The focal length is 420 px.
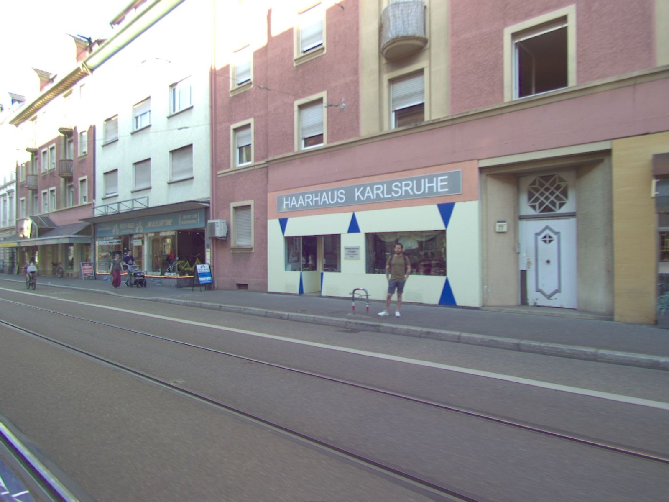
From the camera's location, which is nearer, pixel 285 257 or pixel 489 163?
pixel 489 163

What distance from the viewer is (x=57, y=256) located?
31.3 meters

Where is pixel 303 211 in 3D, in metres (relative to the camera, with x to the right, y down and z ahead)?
(-1.09, -1.32, 14.44)

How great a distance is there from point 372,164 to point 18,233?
1524 inches

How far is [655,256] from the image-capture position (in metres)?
8.54

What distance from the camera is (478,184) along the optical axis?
10.7 metres

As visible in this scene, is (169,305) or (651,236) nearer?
(651,236)

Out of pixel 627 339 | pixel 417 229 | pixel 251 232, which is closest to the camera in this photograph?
pixel 627 339

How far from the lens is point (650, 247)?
28.1 feet

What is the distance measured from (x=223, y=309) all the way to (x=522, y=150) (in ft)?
30.1

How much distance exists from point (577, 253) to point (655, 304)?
6.40 ft

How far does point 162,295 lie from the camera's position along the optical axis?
1804 centimetres

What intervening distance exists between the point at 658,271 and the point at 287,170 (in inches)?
430

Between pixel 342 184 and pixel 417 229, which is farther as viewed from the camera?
pixel 342 184

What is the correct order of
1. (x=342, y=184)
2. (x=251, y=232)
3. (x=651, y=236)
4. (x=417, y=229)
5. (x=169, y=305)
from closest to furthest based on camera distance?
(x=651, y=236)
(x=417, y=229)
(x=342, y=184)
(x=169, y=305)
(x=251, y=232)

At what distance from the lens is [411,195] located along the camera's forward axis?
38.9 ft

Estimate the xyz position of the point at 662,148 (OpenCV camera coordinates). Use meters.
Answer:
(6.43, -1.95, 8.45)

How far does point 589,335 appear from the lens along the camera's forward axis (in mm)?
7706

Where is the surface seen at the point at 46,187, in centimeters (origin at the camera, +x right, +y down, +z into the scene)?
(-2302, -490, 3233)

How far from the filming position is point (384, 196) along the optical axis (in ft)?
40.6

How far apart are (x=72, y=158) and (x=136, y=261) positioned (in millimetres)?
13167

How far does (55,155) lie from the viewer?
3084 centimetres

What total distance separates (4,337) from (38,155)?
32.6 m
